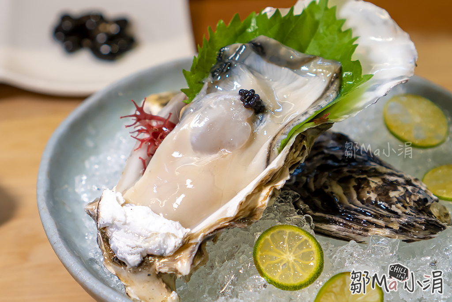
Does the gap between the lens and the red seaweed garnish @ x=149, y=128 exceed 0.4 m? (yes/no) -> no
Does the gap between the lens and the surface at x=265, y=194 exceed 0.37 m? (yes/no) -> no
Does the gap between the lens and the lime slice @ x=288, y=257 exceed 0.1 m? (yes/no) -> yes
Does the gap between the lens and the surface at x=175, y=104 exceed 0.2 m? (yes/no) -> yes
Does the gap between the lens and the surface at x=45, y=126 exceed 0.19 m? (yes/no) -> yes
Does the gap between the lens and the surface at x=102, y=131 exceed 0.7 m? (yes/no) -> no
